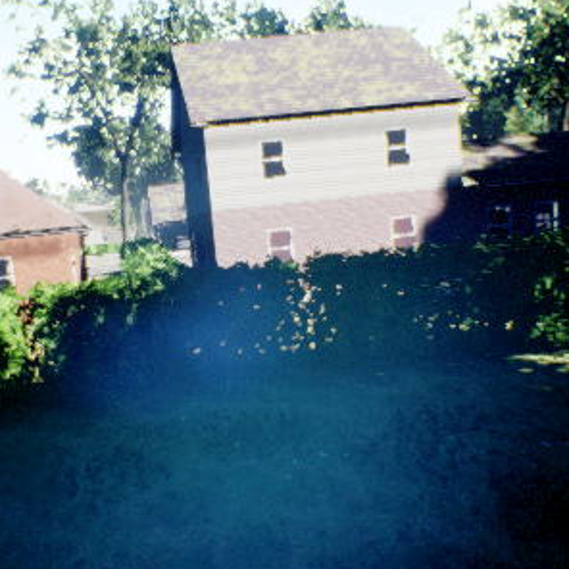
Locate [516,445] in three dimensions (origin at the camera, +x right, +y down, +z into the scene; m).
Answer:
(2.80, 2.00, 8.48)

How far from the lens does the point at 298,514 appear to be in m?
6.75

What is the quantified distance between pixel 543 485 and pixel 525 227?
71.2ft

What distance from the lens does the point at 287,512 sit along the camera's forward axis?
6.79m

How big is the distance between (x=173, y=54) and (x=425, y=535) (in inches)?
1000

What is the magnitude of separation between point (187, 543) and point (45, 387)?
20.2 feet

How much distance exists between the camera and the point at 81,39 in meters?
32.7

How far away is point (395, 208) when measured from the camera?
2583 cm

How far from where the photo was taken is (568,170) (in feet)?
87.6

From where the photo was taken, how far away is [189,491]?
24.1ft

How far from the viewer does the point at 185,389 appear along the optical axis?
11.8 m

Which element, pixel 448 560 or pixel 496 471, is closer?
pixel 448 560

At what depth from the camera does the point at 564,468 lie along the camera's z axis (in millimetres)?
7758

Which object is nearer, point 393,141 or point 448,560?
point 448,560

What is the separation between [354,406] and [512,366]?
356cm

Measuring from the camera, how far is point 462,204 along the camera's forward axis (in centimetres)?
2652

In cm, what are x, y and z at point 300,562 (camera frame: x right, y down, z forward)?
(10, 254, 584)

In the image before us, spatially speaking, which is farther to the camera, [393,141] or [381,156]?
[393,141]

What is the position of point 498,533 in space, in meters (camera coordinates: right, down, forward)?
(1.93, 2.33, 6.33)

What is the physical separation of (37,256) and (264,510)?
18456mm

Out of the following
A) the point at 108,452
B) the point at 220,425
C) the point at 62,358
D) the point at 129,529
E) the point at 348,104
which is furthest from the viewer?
the point at 348,104

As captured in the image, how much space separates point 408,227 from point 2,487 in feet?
84.8

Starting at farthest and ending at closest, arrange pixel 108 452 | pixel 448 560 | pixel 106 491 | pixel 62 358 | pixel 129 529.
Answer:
pixel 62 358
pixel 108 452
pixel 106 491
pixel 129 529
pixel 448 560
